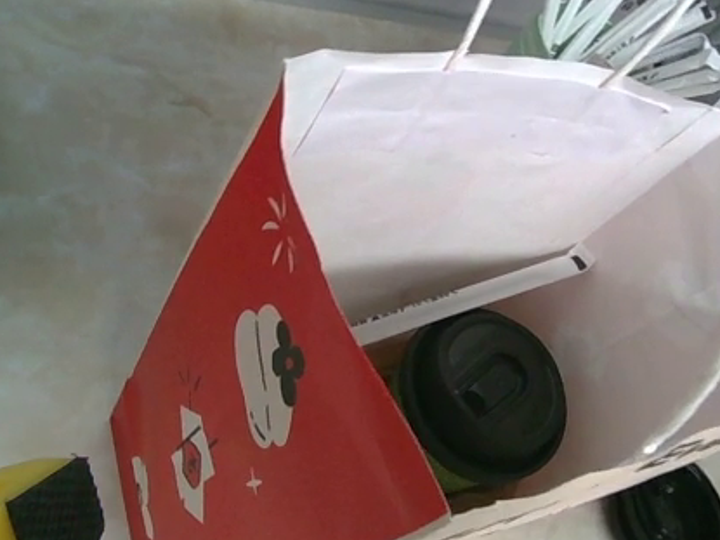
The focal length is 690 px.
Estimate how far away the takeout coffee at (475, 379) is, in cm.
32.3
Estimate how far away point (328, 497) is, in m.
0.162
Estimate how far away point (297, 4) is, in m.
0.590
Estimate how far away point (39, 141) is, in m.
0.404
